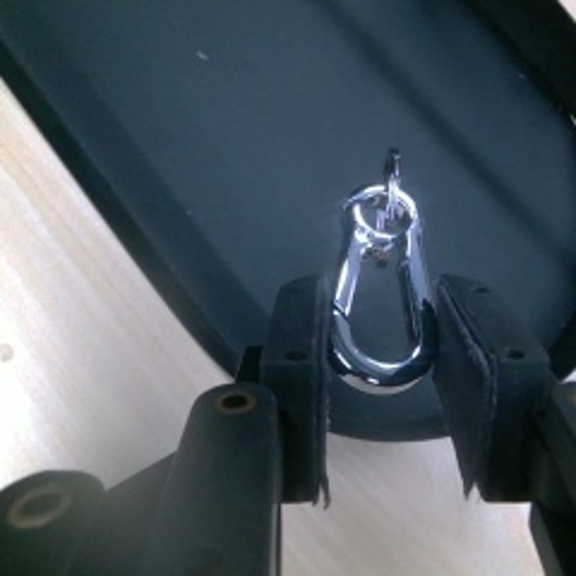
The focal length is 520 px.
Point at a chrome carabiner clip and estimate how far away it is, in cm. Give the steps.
Pixel: (382, 243)
Edge pixels: (339, 272), (426, 272)
Apparent size = 426 - 339 = 87 px
Actual size: about 1.9 cm
Distance = focal length * actual size / apparent size = 520 * 1.9 / 87 = 11.4 cm
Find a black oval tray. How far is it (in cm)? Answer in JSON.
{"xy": [222, 111], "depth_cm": 19.2}
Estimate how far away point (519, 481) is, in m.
0.078
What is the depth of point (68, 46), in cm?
19.5
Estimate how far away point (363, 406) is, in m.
0.177
